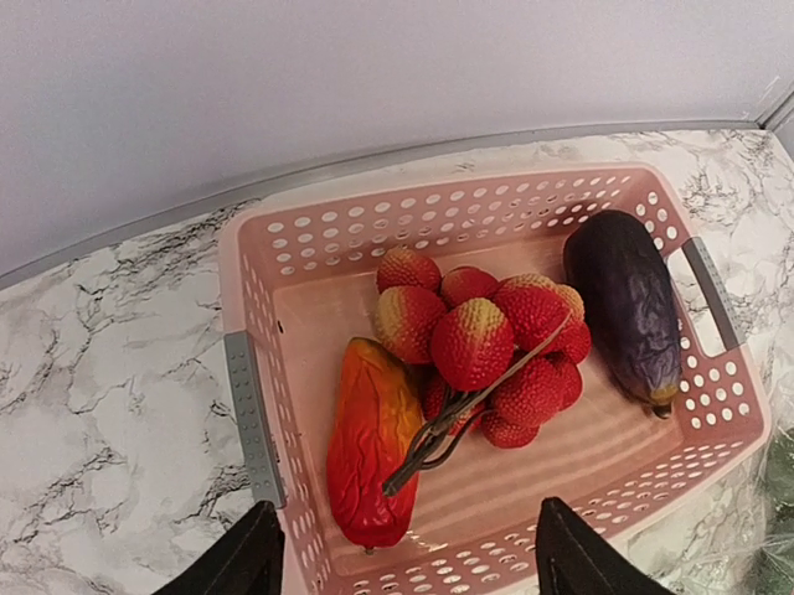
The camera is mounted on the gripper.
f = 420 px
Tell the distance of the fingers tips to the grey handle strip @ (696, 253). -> 25.8 centimetres
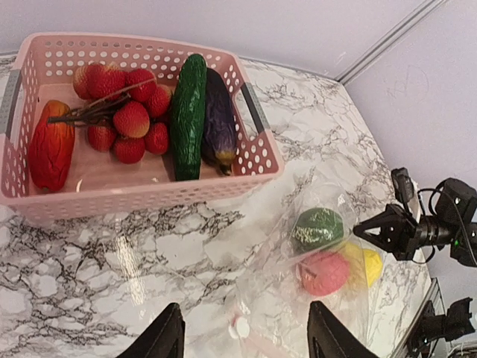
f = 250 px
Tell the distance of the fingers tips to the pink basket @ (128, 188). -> 14.2 centimetres
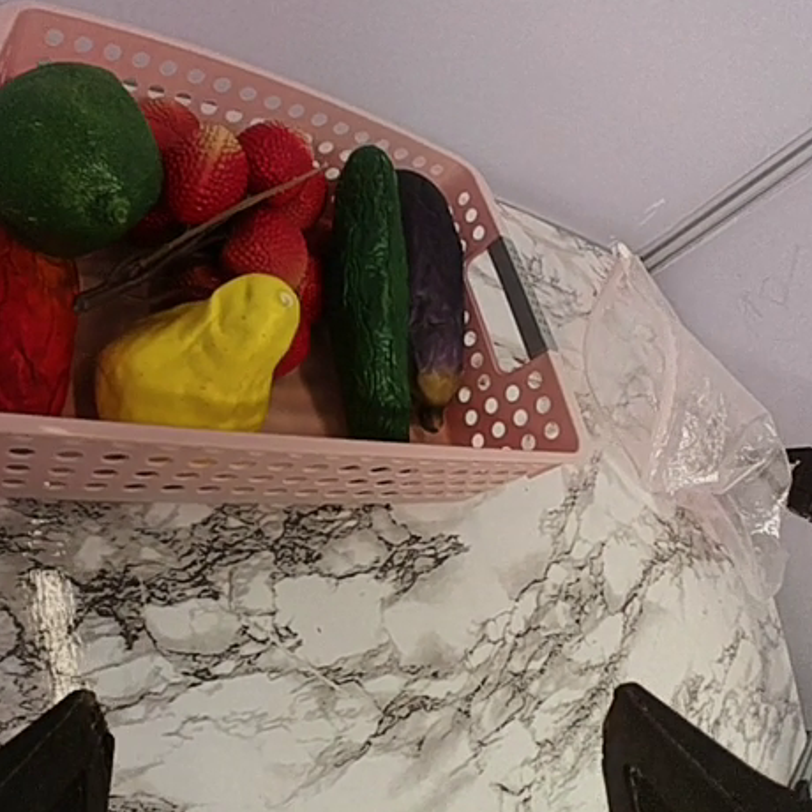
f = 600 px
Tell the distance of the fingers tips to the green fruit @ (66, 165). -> 16.3 centimetres
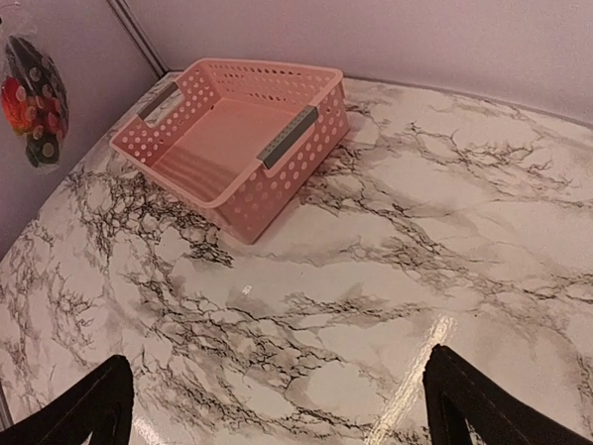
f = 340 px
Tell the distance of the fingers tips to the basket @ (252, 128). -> 42.4 centimetres
